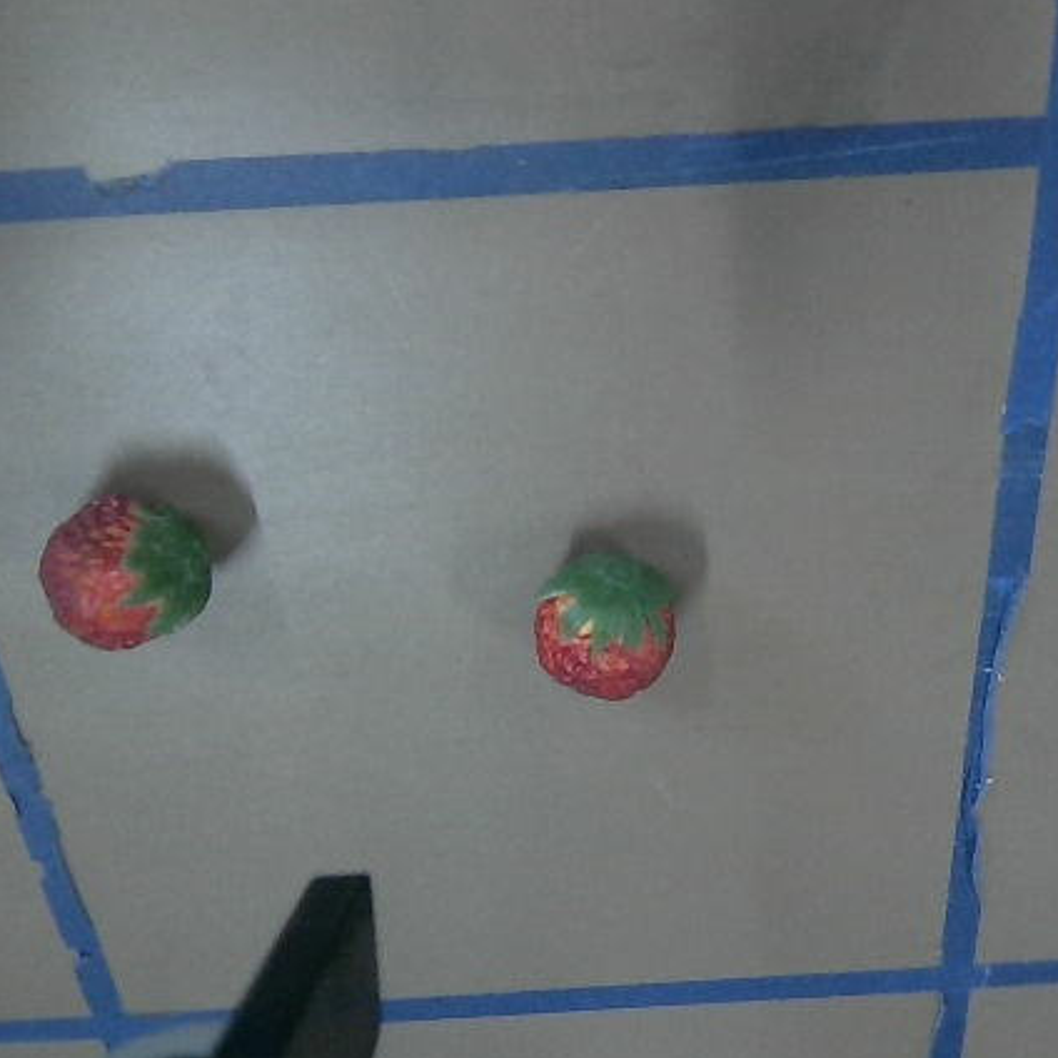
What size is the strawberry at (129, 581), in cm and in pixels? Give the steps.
Real size ≈ 3.0 cm
Edges: (96, 503), (154, 638)
Size in the image = √((154 − 96)² + (638 − 503)²) = 147 px
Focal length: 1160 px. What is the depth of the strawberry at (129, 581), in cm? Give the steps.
Depth = focal length × real size / size in the image = 1160 × 3.0 / 147 = 23.7 cm
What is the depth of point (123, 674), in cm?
27.5
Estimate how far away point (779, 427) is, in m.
0.250
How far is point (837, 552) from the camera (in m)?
0.265
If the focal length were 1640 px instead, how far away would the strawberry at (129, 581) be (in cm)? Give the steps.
Depth = focal length × real size / size in the image = 1640 × 3.0 / 147 = 33.5 cm
